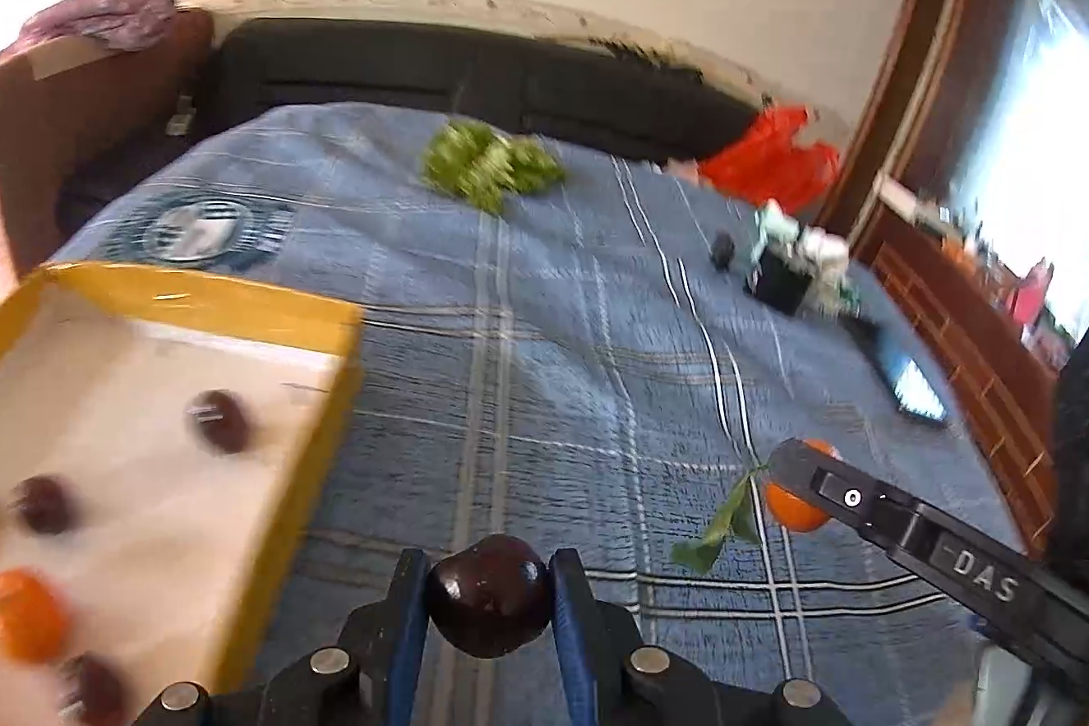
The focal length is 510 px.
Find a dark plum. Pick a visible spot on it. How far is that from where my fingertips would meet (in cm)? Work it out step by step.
Where the fingertips would meet: pixel (489, 564), depth ≈ 13.1 cm
Dark plum: pixel (491, 607), depth ≈ 10.5 cm
Forward = object depth − fingertip depth = 10.5 − 13.1 = -2.6 cm
Right of the fingertips ≈ 0.0 cm
Down from the fingertips ≈ 0.3 cm
Total distance = √(forward² + right² + down²) = √((-2.6)² + 0.0² + 0.3²) = 2.6 cm
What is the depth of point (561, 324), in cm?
31.6
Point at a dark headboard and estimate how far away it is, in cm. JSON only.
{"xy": [460, 68], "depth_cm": 115.0}
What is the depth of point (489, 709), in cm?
15.8
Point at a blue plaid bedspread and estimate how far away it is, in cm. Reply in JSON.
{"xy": [559, 389], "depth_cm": 27.0}
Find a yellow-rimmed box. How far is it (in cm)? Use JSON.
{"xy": [329, 446], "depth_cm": 20.3}
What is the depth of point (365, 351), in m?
0.264
